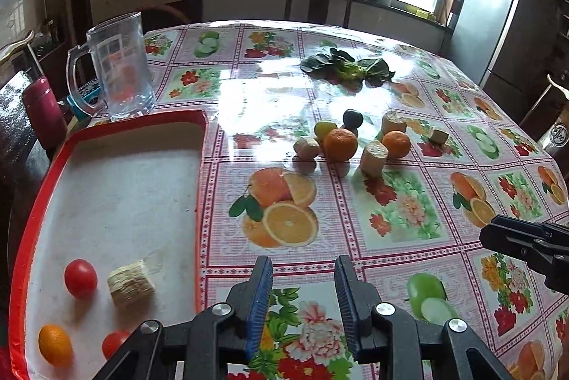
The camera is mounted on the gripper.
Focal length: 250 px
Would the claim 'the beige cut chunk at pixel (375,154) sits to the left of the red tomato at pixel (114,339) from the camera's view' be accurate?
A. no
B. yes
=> A.
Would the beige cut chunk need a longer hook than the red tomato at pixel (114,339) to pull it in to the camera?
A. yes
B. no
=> A.
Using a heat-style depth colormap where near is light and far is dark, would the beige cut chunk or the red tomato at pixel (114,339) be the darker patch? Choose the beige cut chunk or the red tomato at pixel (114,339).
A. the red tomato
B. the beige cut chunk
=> B.
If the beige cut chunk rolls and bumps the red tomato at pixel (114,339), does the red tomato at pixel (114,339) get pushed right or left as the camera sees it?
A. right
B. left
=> B.
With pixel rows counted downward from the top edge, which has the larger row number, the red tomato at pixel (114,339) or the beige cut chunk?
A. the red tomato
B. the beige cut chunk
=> A.
